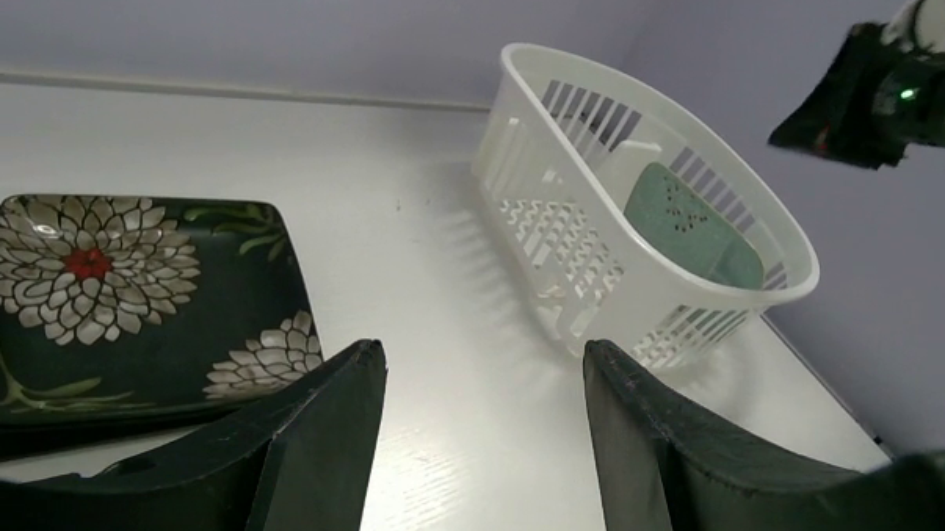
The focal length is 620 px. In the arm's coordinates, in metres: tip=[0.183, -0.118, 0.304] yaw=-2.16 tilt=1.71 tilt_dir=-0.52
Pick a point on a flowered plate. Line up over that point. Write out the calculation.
Flowered plate: pixel (151, 309)
Going straight down, the gripper lands: below the image
Error right in the image ~ -0.143 m
Error up in the image ~ 0.197 m
Image right, in the arm's axes = (cos(yaw), sin(yaw)) = (cos(-2.16), sin(-2.16)) = (-0.556, -0.831)
Image up, in the arm's axes = (-sin(yaw), cos(yaw)) = (0.831, -0.556)
Move = error right * image right + error up * image up = -0.143 * (-0.556, -0.831) + 0.197 * (0.831, -0.556) = (0.243, 0.009) m
New position = tip + move = (0.183, -0.118) + (0.243, 0.009) = (0.426, -0.109) m
Length of the move = sqrt(0.243**2 + 0.009**2) = 0.243 m
Lined up already (within 0.02 m)? 0.243 >= 0.02, so no
